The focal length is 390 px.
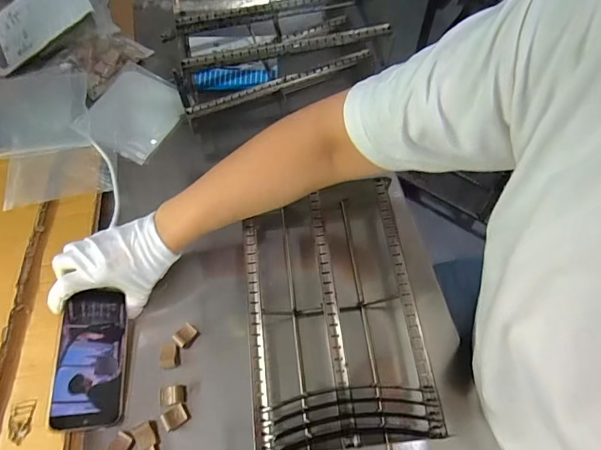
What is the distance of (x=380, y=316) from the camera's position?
52.1 cm

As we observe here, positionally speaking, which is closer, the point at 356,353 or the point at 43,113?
the point at 356,353

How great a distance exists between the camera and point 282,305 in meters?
0.527

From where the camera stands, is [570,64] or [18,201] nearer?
[570,64]

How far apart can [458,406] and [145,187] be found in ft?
1.821

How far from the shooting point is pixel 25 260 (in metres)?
0.520

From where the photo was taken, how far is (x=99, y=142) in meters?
0.623

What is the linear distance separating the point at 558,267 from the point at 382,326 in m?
0.301

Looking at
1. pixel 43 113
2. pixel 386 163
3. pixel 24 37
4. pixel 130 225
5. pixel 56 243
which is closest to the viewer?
pixel 386 163

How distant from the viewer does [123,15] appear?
84.7 cm

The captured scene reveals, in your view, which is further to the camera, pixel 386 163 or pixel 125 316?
pixel 125 316

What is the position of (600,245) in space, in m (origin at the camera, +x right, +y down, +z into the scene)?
(0.168, 0.011, 0.218)

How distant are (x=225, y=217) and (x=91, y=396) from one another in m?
0.257

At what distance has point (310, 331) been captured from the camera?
58.5cm

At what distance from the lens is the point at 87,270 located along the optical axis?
1.439 feet

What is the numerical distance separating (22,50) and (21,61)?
0.077 ft

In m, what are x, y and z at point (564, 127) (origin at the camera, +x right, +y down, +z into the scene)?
(0.152, -0.056, 0.226)

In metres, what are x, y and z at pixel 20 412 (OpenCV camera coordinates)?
(-0.317, 0.212, 0.438)

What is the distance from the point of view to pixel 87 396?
43.9cm

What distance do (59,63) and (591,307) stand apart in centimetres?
82.8

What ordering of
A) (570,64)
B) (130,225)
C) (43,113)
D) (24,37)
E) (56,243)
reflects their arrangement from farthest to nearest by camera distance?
(24,37) → (43,113) → (56,243) → (130,225) → (570,64)

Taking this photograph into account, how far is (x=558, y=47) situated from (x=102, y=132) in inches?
24.52

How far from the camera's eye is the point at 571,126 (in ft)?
0.732
